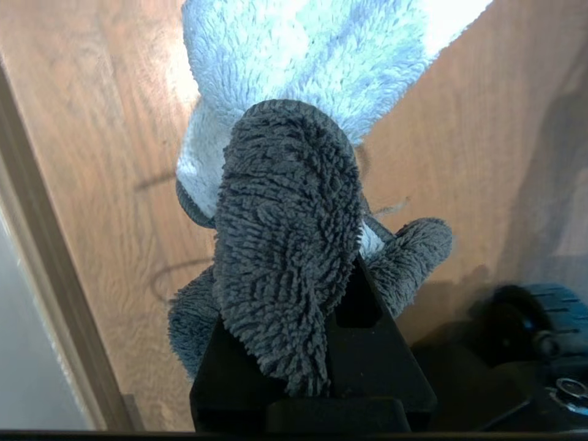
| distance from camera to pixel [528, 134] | 51.9 centimetres |
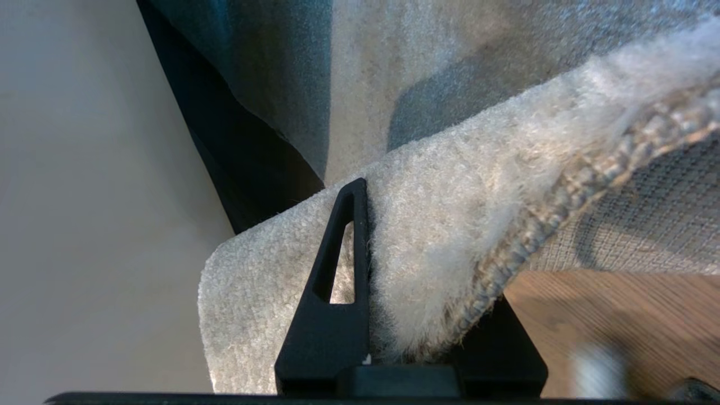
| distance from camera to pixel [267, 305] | 15.3 centimetres |
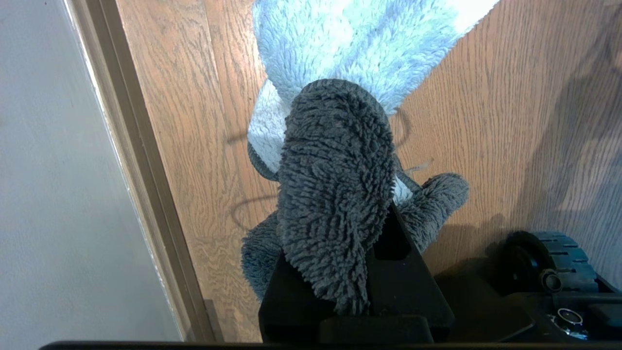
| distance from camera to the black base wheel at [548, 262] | 45.0 centimetres |
